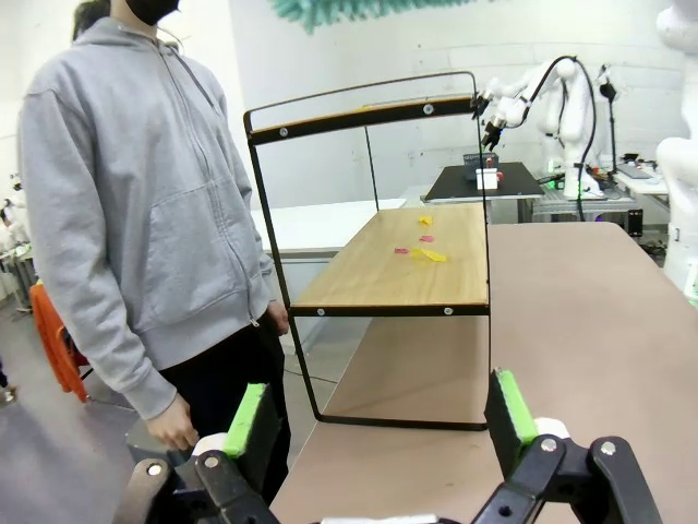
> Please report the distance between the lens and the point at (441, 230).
Approximately 55.4 centimeters
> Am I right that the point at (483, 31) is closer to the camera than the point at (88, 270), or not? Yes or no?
No
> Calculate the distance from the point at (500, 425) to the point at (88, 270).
Approximately 50.5 centimeters
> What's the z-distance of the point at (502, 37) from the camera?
Approximately 270.4 centimeters
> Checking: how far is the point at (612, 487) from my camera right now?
Approximately 6.8 centimeters
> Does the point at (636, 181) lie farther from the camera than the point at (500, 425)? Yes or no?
Yes
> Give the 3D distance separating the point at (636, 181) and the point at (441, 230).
Approximately 197.1 centimeters
